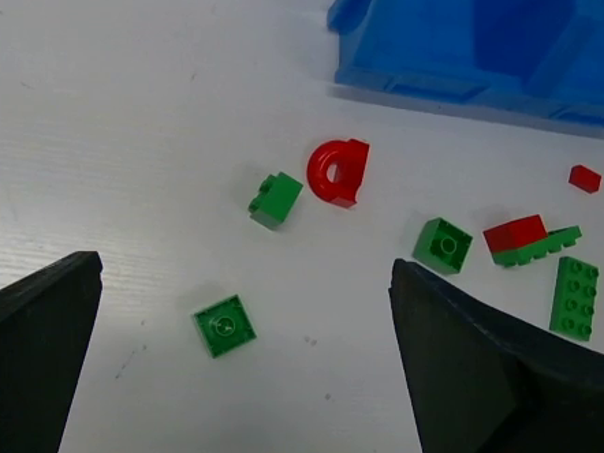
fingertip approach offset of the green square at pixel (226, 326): 0.083 m
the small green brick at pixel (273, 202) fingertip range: 0.216 m
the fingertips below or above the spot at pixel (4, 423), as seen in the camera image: above
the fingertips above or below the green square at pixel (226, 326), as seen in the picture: above
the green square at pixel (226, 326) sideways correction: left: 0.020 m
